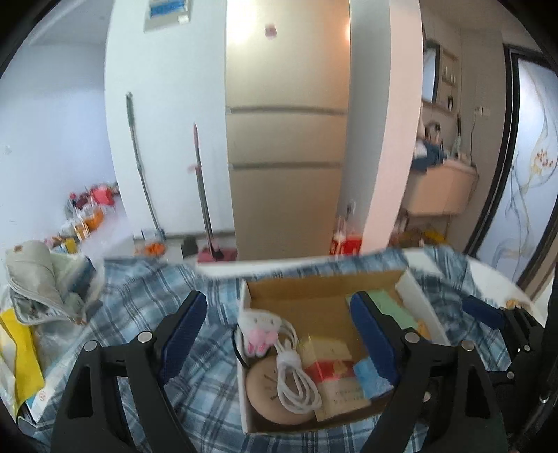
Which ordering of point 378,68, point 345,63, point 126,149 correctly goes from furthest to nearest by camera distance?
point 126,149 > point 378,68 > point 345,63

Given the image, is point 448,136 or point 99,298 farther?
point 448,136

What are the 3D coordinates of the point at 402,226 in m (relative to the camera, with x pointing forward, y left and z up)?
(1.756, -1.145, 0.081)

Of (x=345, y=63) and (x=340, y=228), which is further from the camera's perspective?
(x=340, y=228)

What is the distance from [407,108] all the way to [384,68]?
9.83 inches

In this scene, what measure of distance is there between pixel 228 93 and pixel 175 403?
90.1 cm

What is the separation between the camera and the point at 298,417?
13.7cm

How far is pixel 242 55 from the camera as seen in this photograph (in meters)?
0.60

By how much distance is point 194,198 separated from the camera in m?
1.44

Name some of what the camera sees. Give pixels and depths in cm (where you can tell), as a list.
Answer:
- open cardboard box [314, 291]: 28.1 cm
- white-and-pink plush bunny [259, 329]: 19.0 cm
- blue plaid cloth [146, 289]: 25.8 cm
- round beige disc [264, 393]: 15.1 cm
- fridge [286, 139]: 82.6 cm
- coiled white cable [296, 379]

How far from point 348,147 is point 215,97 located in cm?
93.3

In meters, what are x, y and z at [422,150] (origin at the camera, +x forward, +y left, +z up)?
(0.988, -0.848, 0.502)

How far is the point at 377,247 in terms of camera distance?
4.533 feet

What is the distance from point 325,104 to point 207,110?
76.4 cm

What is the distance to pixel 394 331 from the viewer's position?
0.239 ft

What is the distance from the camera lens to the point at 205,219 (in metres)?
1.18

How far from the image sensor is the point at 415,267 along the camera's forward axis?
345 mm

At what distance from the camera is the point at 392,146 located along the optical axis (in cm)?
96.6
